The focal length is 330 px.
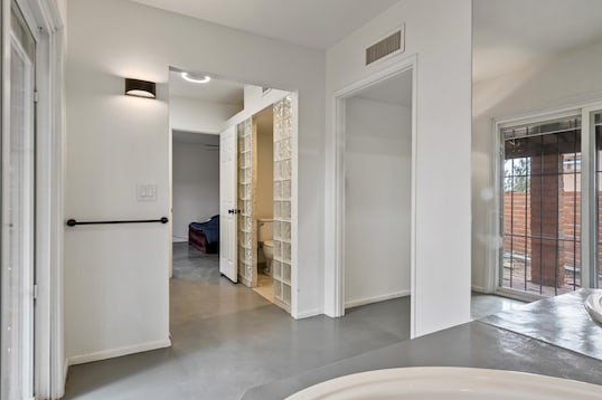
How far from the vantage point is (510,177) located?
61.4 inches

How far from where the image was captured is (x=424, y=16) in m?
2.29

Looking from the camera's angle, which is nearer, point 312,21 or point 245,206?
point 312,21

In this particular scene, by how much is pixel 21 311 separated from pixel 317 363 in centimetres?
171

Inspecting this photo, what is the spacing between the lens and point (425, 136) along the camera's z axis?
2256 mm

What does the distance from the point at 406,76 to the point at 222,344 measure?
2.74m

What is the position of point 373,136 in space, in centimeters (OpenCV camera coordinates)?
(81, -70, 369)

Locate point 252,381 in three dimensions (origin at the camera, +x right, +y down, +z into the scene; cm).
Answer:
(-30, 113, 201)

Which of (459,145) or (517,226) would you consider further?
(459,145)

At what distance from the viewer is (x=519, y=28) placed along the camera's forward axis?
150 centimetres

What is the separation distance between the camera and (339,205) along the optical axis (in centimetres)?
320

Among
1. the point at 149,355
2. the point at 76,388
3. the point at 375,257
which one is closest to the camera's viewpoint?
the point at 76,388

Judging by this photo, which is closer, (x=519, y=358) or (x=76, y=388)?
(x=519, y=358)

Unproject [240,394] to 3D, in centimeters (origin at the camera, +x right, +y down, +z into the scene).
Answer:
(-36, 114, 189)

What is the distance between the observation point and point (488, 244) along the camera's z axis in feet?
5.76

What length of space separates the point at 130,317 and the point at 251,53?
7.91 feet

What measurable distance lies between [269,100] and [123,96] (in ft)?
5.50

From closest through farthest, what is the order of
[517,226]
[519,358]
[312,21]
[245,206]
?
1. [519,358]
2. [517,226]
3. [312,21]
4. [245,206]

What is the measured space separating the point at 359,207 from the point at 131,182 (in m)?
2.22

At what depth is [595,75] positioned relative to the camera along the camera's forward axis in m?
1.07

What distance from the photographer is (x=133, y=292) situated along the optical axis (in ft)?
8.10

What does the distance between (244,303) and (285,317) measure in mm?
644

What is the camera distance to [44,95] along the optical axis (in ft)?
5.98
